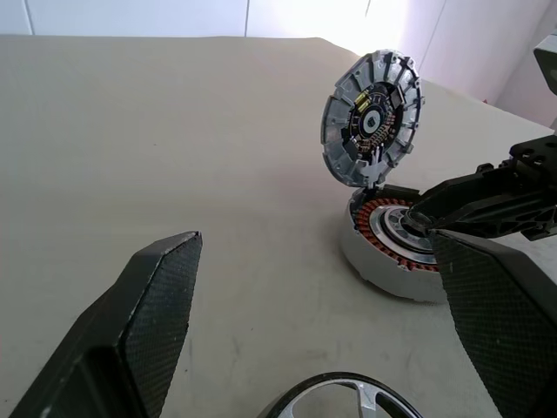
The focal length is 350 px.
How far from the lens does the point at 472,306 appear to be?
0.082 metres

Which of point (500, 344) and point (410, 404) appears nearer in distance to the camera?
point (500, 344)

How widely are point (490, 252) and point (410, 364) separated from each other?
0.377 ft

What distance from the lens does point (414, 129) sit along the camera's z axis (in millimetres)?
246

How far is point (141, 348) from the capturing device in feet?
0.207

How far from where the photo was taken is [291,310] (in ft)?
0.598

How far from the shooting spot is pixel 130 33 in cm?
55.4

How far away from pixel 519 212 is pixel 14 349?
0.257 metres

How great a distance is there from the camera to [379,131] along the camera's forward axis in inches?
9.14

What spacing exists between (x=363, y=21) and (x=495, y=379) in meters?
0.938

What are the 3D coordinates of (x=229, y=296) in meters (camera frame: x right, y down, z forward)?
(-0.026, 0.046, 0.182)

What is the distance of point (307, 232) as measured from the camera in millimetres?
236

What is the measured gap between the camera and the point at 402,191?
0.814ft

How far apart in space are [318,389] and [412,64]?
0.646 ft

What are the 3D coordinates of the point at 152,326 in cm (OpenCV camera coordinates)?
(-2.5, 2.3, 6.8)

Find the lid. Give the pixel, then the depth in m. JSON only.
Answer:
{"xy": [372, 117], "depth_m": 0.223}

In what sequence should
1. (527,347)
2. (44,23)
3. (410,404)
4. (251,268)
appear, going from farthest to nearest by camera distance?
(44,23) → (251,268) → (410,404) → (527,347)

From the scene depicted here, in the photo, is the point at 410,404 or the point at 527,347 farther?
the point at 410,404
